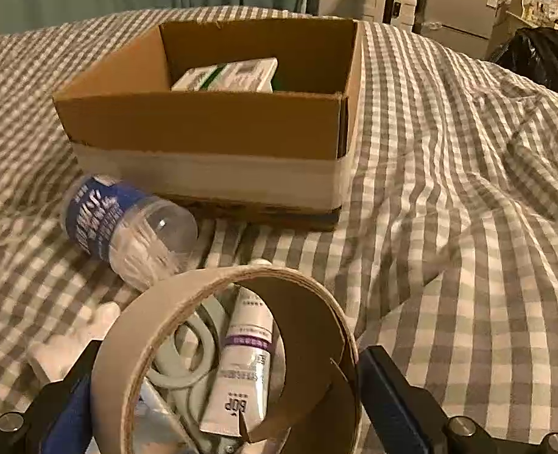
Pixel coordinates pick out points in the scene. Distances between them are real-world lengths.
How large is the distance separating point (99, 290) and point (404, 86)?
42.2 cm

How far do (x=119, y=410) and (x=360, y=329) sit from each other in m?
0.17

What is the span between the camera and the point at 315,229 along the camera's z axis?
277mm

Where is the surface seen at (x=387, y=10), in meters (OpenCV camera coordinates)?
(0.555, -1.061, 1.578)

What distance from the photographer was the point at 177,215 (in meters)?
0.25

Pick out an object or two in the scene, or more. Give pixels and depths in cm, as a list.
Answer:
- rumpled bedcover (511,295): 16.5 cm
- scissors (189,343): 22.1 cm
- open cardboard box (201,130): 23.0 cm
- jar (128,234): 22.1 cm

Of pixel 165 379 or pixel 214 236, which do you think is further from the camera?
pixel 214 236

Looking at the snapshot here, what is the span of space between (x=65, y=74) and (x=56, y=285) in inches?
16.66

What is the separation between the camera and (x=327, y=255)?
25.9cm

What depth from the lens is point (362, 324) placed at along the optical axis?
0.22 m

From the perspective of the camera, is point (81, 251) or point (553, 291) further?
point (81, 251)

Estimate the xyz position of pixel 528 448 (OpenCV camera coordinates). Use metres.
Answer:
(0.063, 0.051, 0.064)

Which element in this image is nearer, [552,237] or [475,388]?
[475,388]

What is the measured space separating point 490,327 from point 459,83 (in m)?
0.43

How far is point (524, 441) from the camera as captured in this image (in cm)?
10.1

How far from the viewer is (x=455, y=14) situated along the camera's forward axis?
154.2 centimetres

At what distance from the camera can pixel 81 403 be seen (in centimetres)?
7.8

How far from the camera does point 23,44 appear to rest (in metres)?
0.60
